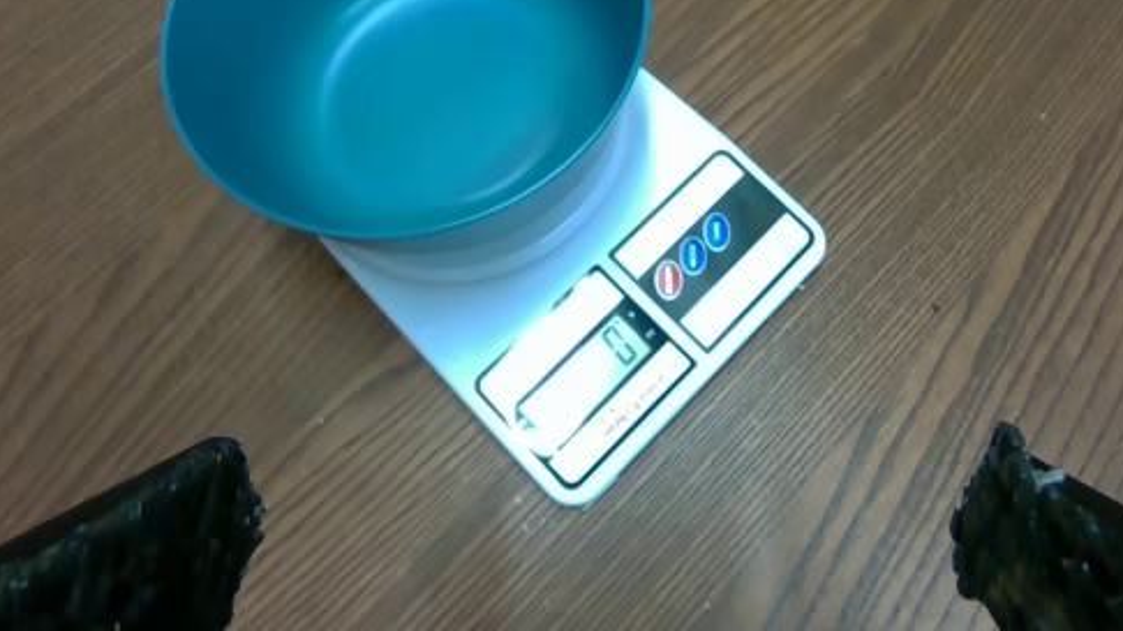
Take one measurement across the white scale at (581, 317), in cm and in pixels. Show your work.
True size ≈ 15.1 cm
Opposite edges: (447, 382), (707, 122)
Apparent size = √((707 − 447)² + (382 − 122)²) = 368 px
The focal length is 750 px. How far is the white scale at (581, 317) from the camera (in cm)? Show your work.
Depth = focal length × true size / apparent size = 750 × 15.1 / 368 = 30.8 cm
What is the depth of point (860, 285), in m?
0.316
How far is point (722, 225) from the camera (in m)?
0.310
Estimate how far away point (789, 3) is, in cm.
37.1
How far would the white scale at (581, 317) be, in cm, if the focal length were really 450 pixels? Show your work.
Depth = focal length × true size / apparent size = 450 × 15.1 / 368 = 18.5 cm
